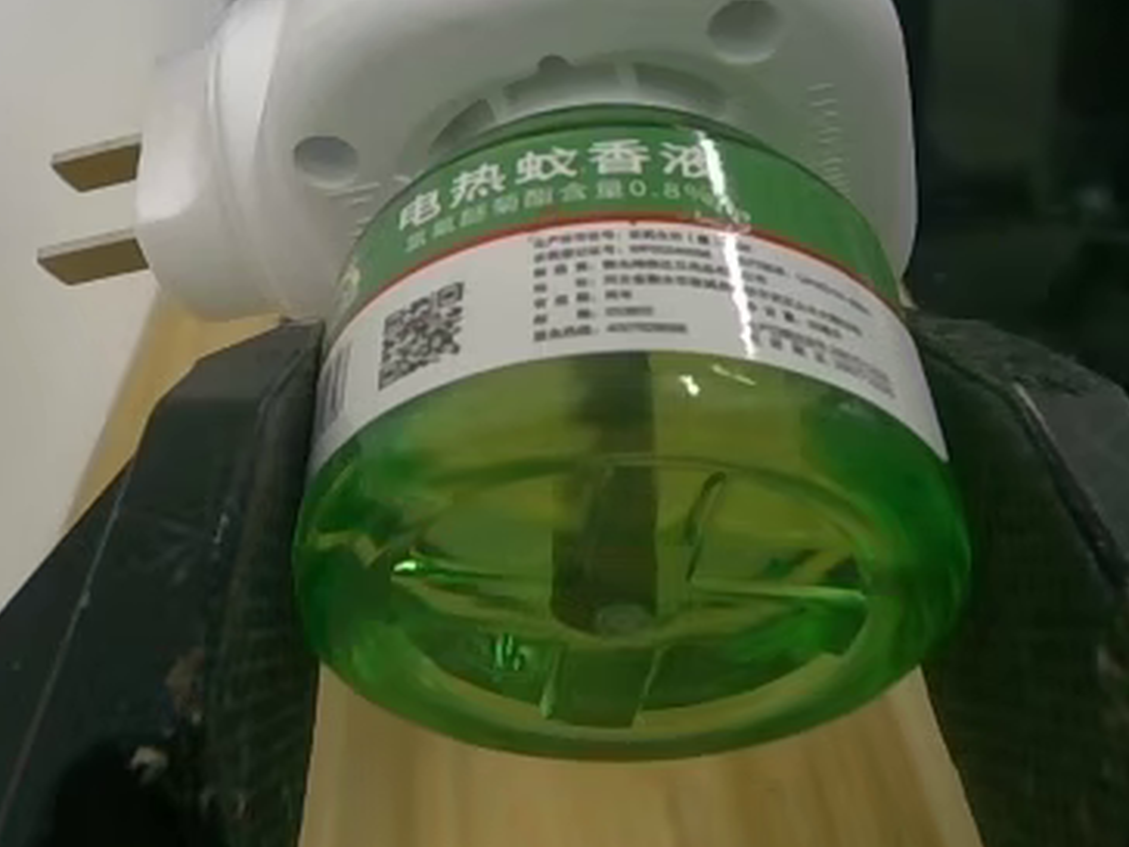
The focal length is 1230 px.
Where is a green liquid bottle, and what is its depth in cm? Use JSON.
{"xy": [683, 442], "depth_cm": 6.6}
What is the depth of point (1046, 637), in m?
0.067
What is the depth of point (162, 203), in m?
0.118
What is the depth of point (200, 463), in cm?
7.1
